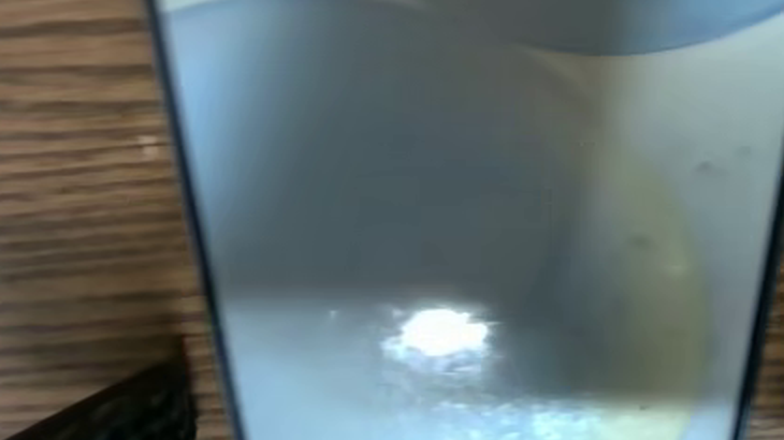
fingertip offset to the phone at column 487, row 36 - 0.2 centimetres right, then 5.5 centimetres up, then 0.6 centimetres forward.
